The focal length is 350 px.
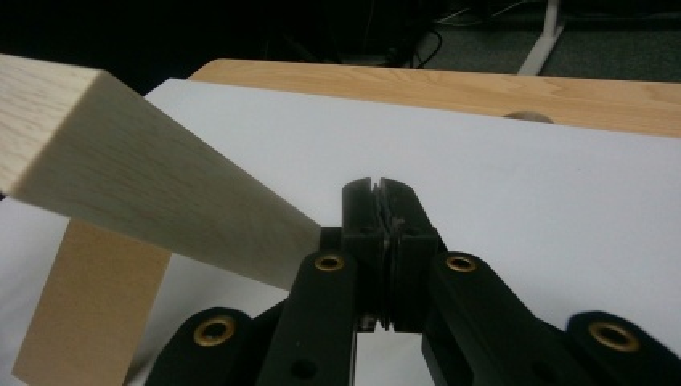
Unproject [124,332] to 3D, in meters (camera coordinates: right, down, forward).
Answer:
(-0.120, 0.077, 0.194)

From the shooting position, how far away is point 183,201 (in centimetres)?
7.7

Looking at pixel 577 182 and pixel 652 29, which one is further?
pixel 652 29

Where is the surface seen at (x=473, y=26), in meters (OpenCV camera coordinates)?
(0.639, -0.798, 1.653)

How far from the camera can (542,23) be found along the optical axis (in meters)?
1.501

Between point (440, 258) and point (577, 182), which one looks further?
point (577, 182)

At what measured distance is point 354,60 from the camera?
1.560 meters

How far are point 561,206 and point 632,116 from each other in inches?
5.24

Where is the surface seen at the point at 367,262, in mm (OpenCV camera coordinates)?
(6, 16, 80)

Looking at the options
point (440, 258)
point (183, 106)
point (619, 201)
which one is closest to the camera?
point (440, 258)

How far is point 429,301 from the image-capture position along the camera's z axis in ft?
0.246

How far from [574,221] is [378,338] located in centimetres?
14.5

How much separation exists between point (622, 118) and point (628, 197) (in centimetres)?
10.7

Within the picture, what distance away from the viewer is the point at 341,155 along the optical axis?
32.8 cm

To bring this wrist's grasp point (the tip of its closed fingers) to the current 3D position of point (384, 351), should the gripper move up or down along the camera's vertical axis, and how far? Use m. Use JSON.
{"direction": "down", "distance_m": 0.082}

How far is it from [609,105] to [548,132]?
3.10 inches

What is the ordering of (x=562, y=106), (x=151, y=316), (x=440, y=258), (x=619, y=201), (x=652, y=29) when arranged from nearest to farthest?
(x=440, y=258), (x=619, y=201), (x=151, y=316), (x=562, y=106), (x=652, y=29)

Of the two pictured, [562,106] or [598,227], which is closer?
[598,227]

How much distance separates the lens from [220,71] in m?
0.591

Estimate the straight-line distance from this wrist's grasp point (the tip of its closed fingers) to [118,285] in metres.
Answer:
0.142

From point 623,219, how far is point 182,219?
25.0 cm

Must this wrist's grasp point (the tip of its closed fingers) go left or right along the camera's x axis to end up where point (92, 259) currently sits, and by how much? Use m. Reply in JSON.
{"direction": "left", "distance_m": 0.128}

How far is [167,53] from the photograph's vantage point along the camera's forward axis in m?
1.060

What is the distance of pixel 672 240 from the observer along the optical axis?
197 mm

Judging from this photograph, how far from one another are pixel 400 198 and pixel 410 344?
0.135 metres

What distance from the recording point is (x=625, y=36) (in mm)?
1285

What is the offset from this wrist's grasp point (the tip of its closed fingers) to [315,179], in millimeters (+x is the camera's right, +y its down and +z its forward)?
(-30, -21, 203)
